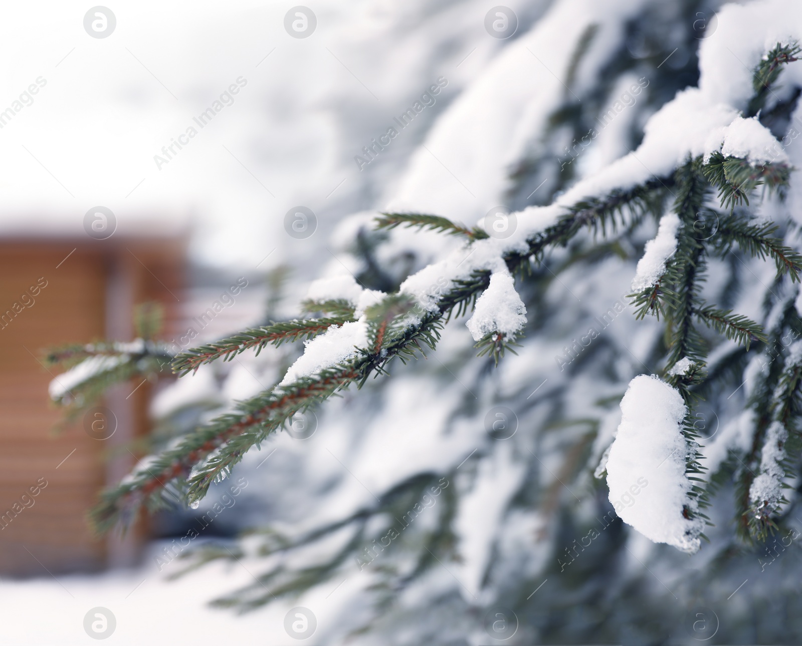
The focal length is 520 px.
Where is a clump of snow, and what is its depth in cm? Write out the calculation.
Position in the image: (653, 465)
Edge pixels: (641, 375), (663, 542)
Size in pixels = sqrt((663 - 641)^2 + (542 - 375)^2) = 168 px
Physical size ≈ 8.5 cm
Depth = focal length * physical size / size in pixels = 520 * 8.5 / 168 = 26.3 cm
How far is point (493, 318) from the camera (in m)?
0.288
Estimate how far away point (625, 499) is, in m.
0.266
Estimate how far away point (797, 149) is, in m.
0.390
